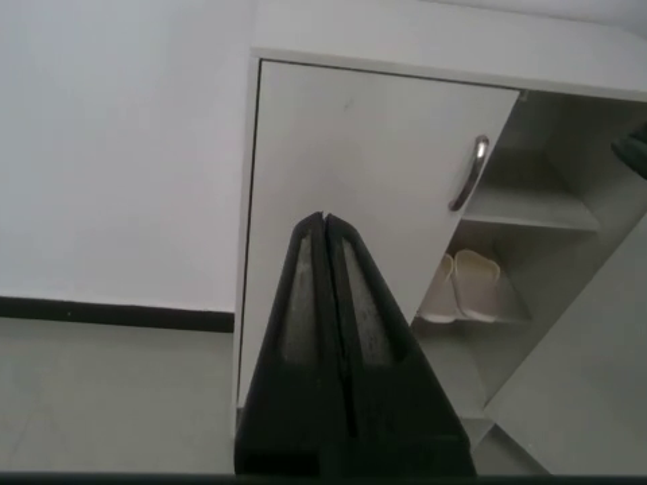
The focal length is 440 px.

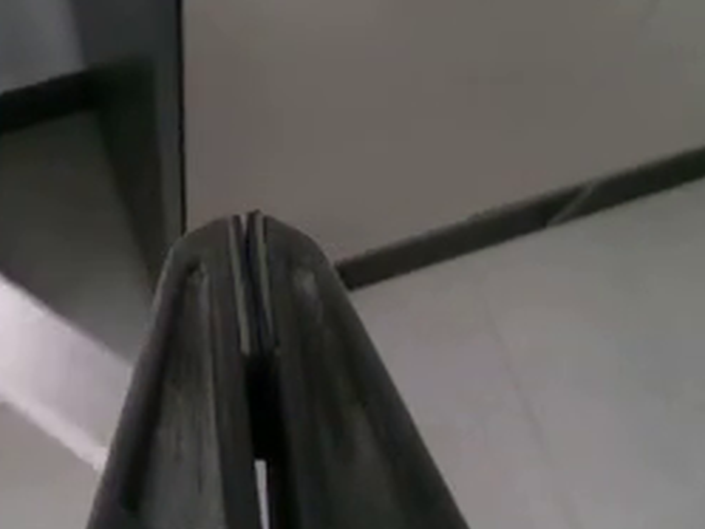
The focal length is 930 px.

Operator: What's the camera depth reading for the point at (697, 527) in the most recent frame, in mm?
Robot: Around 1086 mm.
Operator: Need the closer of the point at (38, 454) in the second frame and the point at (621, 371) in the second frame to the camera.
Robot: The point at (38, 454) in the second frame.
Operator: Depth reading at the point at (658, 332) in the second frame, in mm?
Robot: Around 1134 mm.
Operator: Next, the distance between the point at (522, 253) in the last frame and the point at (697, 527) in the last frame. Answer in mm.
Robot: Around 355 mm.
